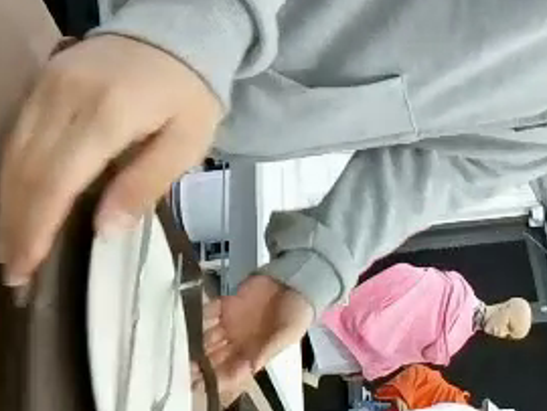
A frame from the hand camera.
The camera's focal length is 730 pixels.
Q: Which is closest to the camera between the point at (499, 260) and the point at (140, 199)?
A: The point at (140, 199) is nearer the lens.
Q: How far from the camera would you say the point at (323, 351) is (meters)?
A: Around 2.88 m.
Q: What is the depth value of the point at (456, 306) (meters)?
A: Roughly 2.71 m from the viewpoint.
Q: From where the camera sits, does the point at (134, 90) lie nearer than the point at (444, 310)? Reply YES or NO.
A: YES
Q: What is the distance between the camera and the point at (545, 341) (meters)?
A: The camera is 4.67 m from the point at (545, 341).
